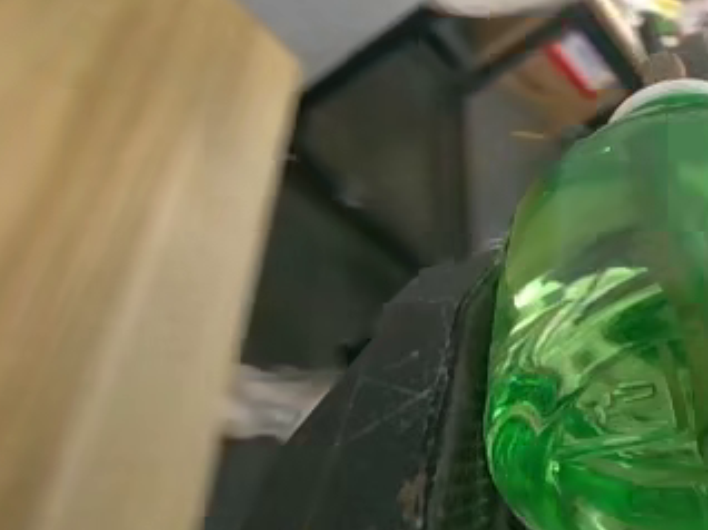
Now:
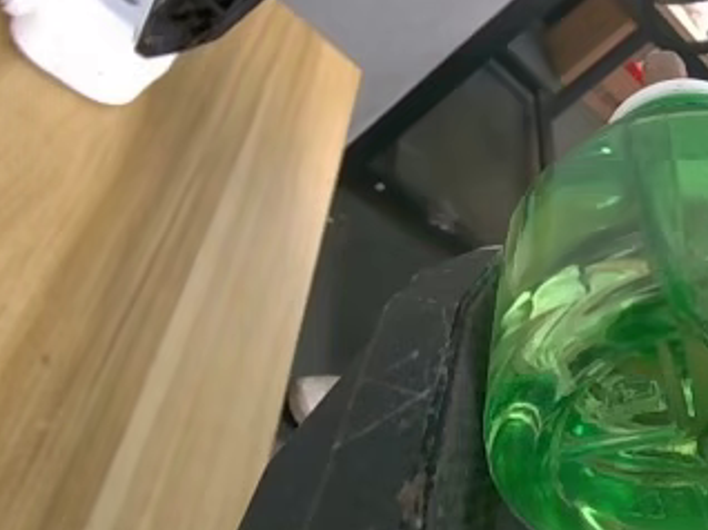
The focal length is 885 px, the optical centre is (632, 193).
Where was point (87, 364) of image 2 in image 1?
[22, 387]
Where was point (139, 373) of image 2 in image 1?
[75, 395]
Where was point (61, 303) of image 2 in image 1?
out of view
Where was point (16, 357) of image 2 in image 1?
out of view
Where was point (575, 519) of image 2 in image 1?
on the gripper
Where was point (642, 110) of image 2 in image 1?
on the gripper
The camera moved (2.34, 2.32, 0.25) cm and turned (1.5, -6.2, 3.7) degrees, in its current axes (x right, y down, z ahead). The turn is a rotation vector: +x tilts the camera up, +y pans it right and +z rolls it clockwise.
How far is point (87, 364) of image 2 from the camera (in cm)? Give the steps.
Same point in image 1: (22, 387)
Lens distortion: too large to triangulate
Estimated depth ≈ 28.9 cm
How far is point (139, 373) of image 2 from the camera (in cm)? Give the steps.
Same point in image 1: (75, 395)
Lens distortion: too large to triangulate
Estimated depth ≈ 30.3 cm
